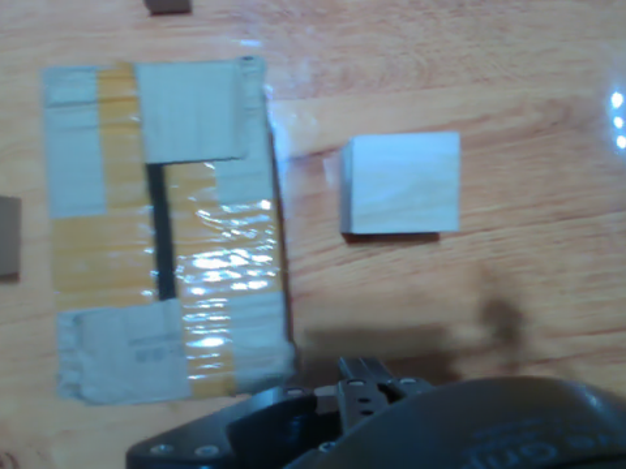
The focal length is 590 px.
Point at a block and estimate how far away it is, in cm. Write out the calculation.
Position in the image: (399, 185)
Edge pixels: (399, 134), (399, 233)
Size in the image = 233 − 134 = 99 px
Real size ≈ 5.6 cm
Depth = focal length × real size ÷ size in the image = 590 × 5.6 ÷ 99 = 33.4 cm
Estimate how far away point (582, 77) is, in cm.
39.5
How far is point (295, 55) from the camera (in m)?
0.40
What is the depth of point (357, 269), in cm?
39.7
